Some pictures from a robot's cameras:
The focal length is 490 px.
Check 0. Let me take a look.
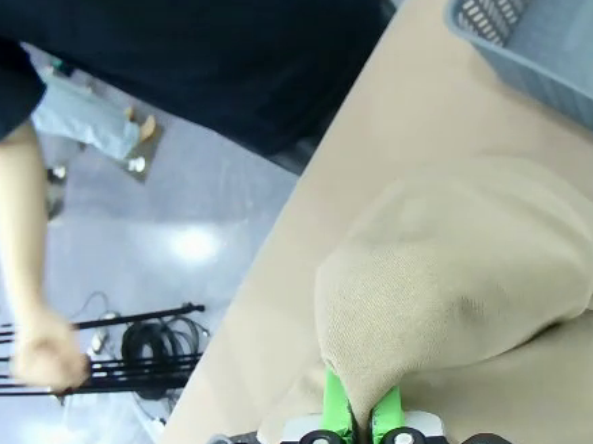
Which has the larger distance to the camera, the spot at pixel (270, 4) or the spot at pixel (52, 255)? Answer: Looks like the spot at pixel (52, 255).
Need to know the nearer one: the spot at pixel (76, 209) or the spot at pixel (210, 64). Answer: That's the spot at pixel (210, 64).
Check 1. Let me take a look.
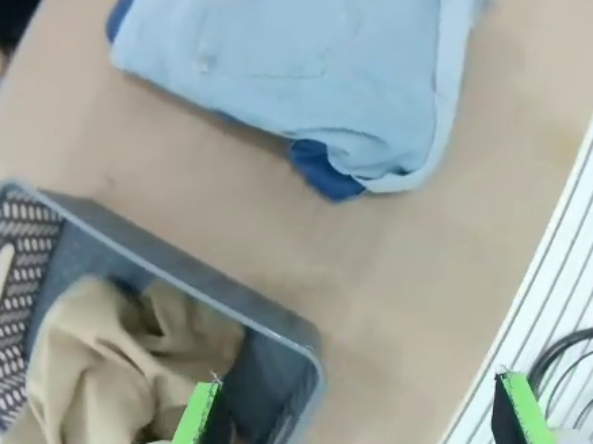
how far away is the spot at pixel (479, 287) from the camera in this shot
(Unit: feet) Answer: 1.4 feet, roughly.
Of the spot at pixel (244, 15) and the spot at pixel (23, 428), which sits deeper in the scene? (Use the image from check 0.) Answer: It would be the spot at pixel (23, 428).
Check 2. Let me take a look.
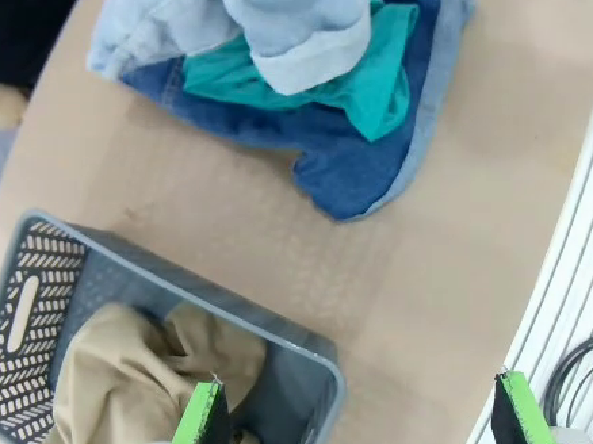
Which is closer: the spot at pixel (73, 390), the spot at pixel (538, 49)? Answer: The spot at pixel (73, 390).
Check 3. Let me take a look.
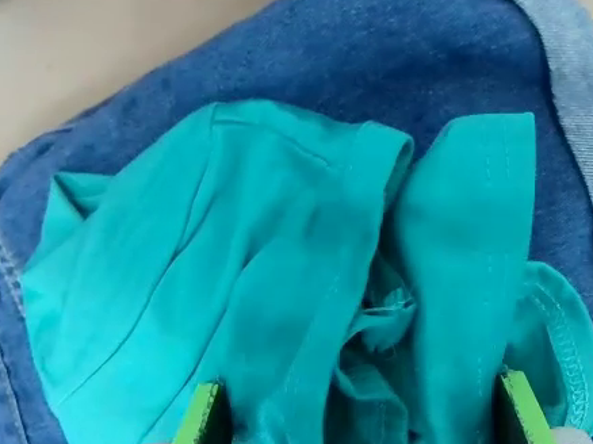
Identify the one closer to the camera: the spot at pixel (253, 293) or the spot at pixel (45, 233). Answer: It looks like the spot at pixel (253, 293) is nearer.
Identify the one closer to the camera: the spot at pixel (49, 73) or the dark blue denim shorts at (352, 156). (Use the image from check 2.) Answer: The dark blue denim shorts at (352, 156) is the nearer one.
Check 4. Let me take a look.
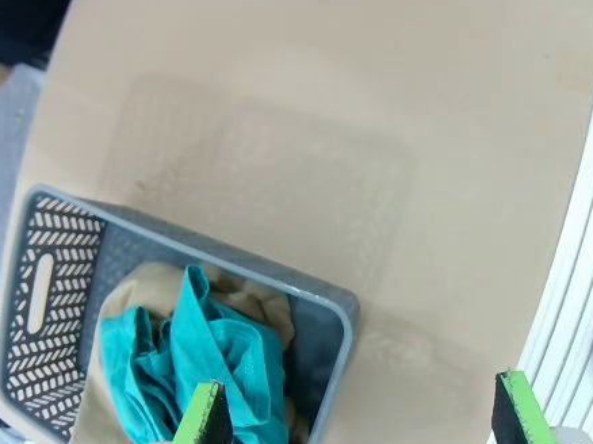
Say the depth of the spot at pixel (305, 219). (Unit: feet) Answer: Close to 1.5 feet.
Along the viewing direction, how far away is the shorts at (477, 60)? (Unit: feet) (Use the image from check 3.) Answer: The depth is 0.4 feet.
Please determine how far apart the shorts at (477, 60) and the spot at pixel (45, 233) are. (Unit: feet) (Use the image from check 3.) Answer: About 0.5 feet, straight-line.
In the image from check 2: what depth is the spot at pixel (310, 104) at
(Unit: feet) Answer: I'd say 1.4 feet.
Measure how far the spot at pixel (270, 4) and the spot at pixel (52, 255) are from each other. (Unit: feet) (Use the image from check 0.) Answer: Around 8.4 feet.
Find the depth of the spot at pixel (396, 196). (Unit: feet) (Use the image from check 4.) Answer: 1.4 feet from the camera.
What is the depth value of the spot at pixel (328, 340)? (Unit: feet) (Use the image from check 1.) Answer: 1.5 feet, roughly.
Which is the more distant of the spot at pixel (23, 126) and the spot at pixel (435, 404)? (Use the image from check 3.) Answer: That's the spot at pixel (23, 126).
